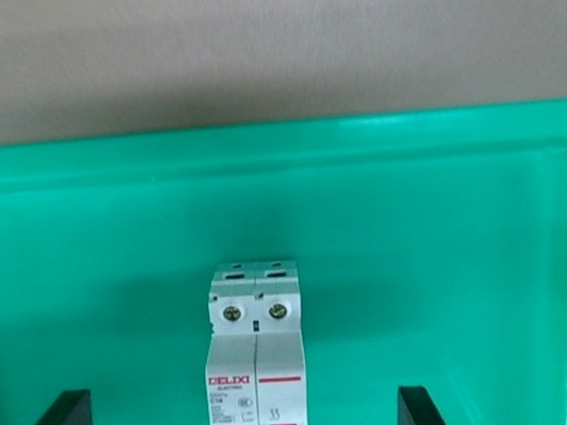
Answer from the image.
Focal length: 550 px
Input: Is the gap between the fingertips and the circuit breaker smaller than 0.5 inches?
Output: No
